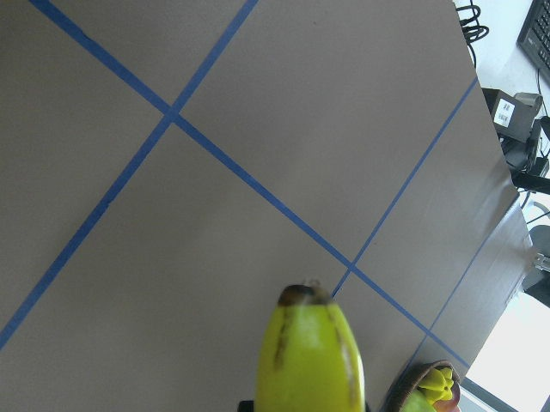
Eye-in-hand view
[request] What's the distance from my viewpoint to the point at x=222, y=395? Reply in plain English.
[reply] Looks like 0.560 meters.
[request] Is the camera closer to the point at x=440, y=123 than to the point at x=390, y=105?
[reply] No
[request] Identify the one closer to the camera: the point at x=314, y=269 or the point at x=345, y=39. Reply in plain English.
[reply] That would be the point at x=345, y=39.
